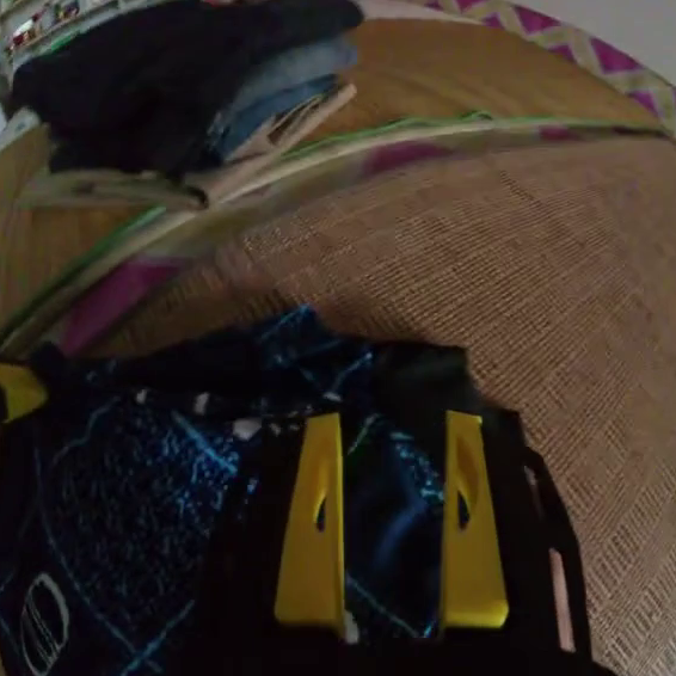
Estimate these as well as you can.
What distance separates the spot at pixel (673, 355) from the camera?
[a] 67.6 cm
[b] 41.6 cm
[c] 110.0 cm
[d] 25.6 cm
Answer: d
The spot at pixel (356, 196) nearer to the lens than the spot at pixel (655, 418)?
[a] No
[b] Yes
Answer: a
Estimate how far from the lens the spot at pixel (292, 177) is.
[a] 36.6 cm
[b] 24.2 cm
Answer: a
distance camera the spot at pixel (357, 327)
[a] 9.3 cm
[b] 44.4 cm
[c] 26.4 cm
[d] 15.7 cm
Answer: c
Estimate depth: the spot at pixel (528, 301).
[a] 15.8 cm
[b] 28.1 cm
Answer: b
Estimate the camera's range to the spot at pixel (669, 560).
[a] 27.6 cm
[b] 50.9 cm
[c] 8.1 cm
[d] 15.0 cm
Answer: d
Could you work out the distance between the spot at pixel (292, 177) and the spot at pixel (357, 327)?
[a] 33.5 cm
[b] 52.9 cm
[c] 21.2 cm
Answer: c
